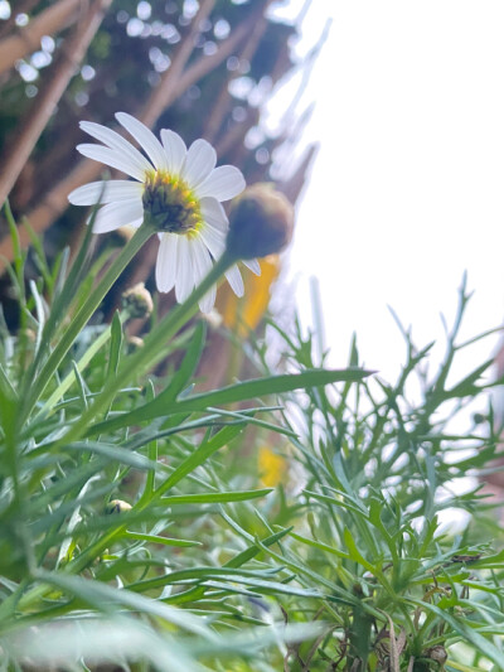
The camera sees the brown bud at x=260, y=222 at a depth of 0.137 m.
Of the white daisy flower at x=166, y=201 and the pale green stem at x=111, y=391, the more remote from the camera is the white daisy flower.
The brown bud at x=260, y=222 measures 0.010 m across.
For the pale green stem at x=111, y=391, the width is 0.002 m.
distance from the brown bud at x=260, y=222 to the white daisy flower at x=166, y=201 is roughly 0.036 m
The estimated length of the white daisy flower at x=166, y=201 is 0.043 m.
